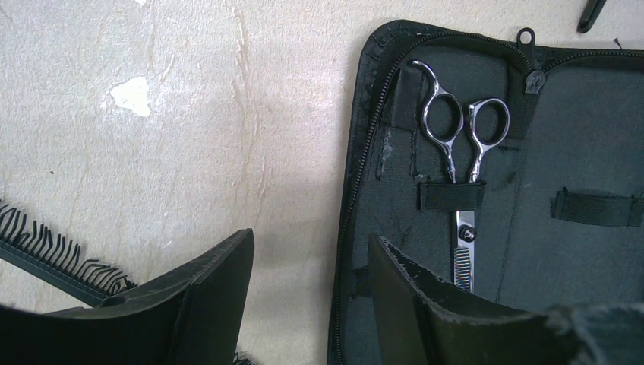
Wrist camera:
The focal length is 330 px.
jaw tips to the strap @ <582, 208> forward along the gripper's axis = 3 cm.
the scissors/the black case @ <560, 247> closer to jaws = The scissors.
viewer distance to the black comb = 15 cm.
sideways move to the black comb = 13 cm left.
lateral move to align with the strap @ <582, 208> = 15 cm right.
